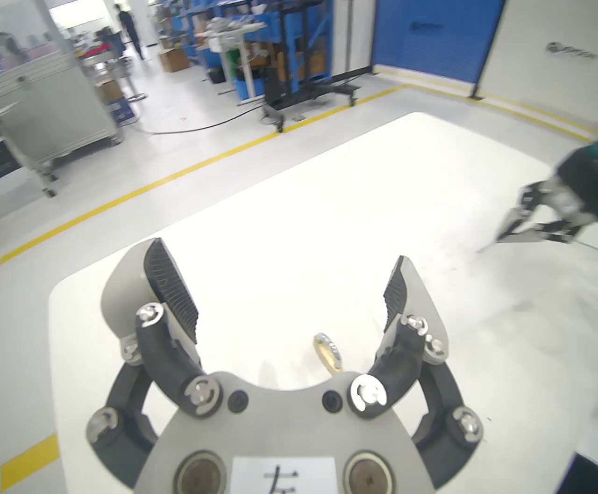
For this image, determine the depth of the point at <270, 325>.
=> 29.5 cm
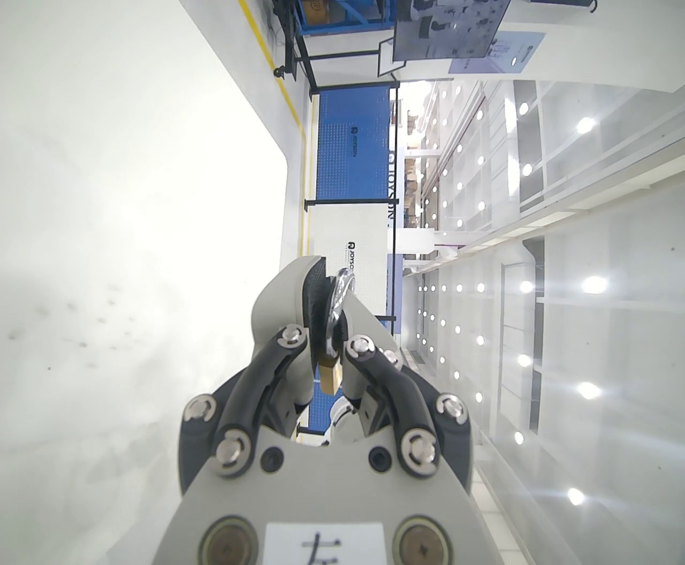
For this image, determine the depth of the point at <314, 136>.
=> 333.1 cm
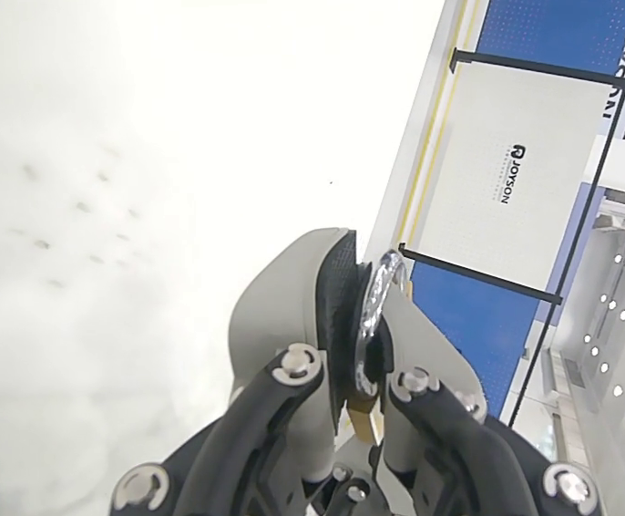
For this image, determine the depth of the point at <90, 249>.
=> 23.9 cm
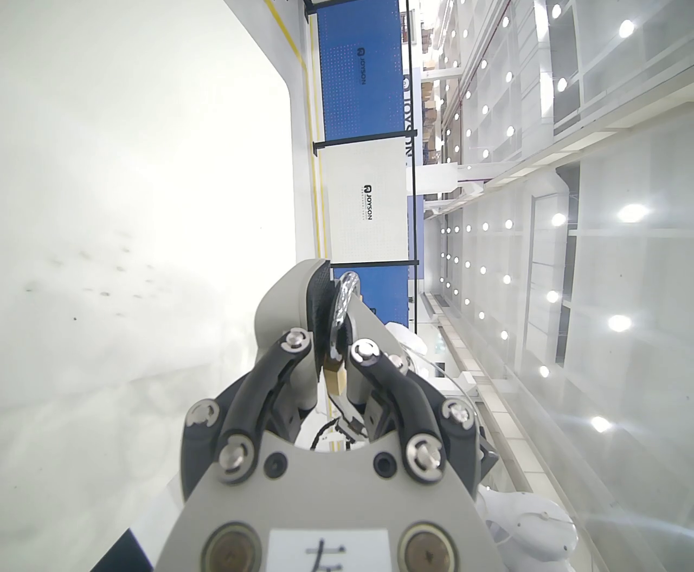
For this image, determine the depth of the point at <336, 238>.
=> 326.3 cm
